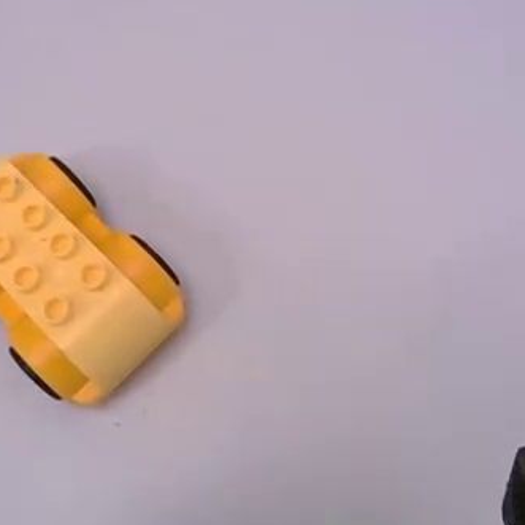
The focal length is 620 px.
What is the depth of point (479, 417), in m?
0.216
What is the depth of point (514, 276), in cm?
23.1
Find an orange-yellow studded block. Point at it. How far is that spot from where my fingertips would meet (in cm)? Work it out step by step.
Where the fingertips would meet: pixel (204, 489), depth ≈ 9.5 cm
Orange-yellow studded block: pixel (88, 300), depth ≈ 20.2 cm
Forward = object depth − fingertip depth = 20.2 − 9.5 = 10.7 cm
Right of the fingertips ≈ -3.7 cm
Down from the fingertips ≈ -2.2 cm
Total distance = √(forward² + right² + down²) = √(10.7² + (-3.7)² + (-2.2)²) = 11.5 cm
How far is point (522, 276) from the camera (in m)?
0.231
